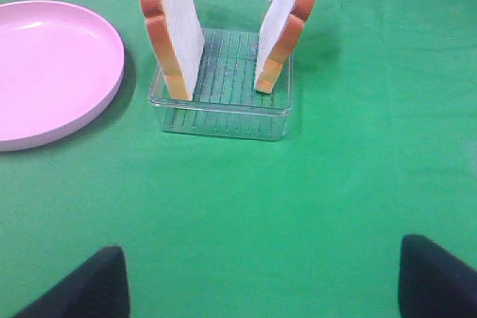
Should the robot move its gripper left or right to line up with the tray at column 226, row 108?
Left

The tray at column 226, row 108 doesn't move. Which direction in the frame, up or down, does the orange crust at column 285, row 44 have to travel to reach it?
Down

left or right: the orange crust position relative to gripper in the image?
Right

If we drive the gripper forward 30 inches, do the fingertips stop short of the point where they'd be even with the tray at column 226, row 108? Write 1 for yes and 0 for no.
0

